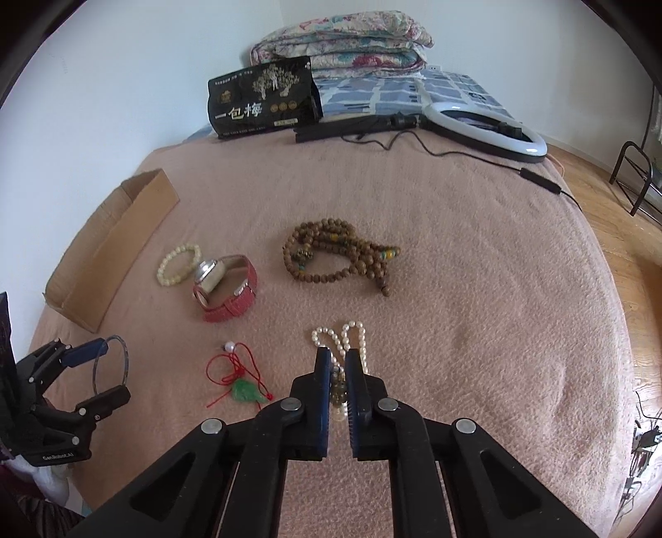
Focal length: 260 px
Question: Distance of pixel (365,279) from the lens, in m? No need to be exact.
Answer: ~0.20 m

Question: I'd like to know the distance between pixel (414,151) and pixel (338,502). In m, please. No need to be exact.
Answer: ~0.40 m

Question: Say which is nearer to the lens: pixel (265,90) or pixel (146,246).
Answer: Pixel (146,246)

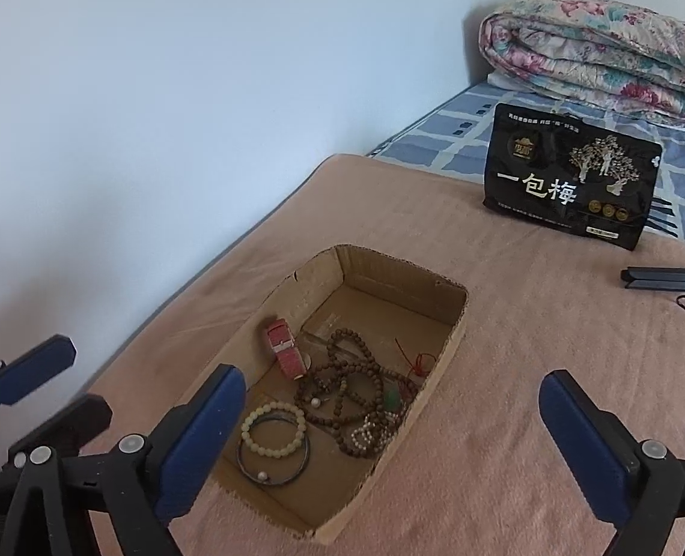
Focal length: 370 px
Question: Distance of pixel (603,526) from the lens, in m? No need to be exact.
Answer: ~0.19 m

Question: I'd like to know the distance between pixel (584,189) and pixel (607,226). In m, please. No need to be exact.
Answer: ~0.06 m

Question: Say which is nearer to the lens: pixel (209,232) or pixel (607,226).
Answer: Pixel (607,226)

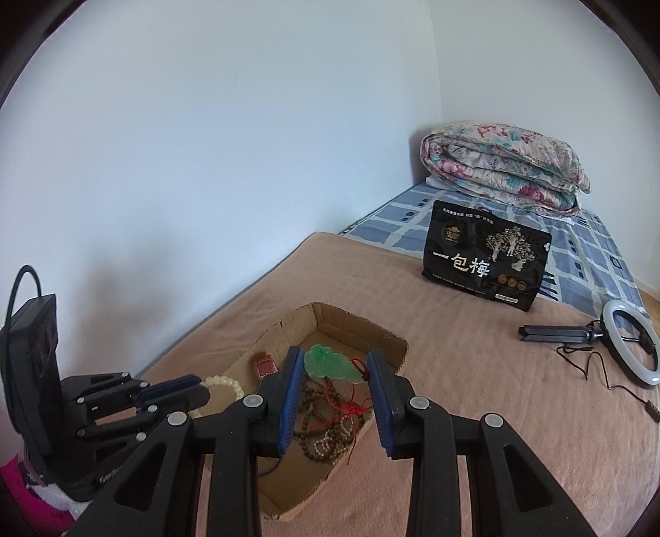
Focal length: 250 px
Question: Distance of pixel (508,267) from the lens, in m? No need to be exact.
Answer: ~0.37 m

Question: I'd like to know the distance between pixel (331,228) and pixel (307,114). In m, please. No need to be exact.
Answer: ~0.32 m

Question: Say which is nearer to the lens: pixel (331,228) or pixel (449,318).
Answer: Pixel (449,318)

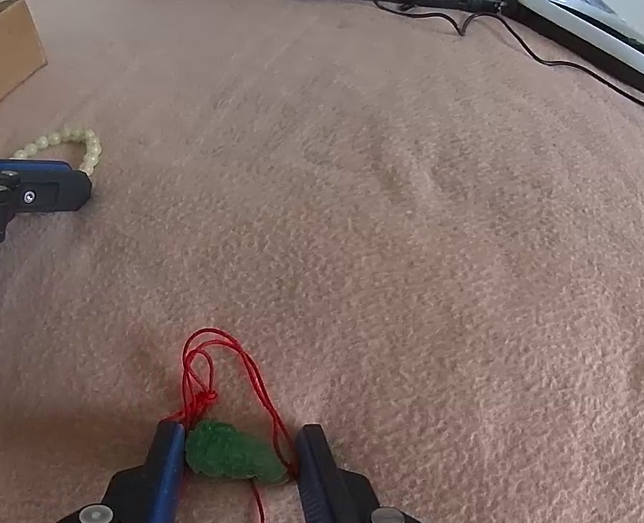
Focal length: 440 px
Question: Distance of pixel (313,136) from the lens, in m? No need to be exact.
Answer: ~0.21 m

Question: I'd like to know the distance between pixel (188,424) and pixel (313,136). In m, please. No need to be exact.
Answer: ~0.14 m

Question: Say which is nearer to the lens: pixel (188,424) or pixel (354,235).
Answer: Pixel (188,424)

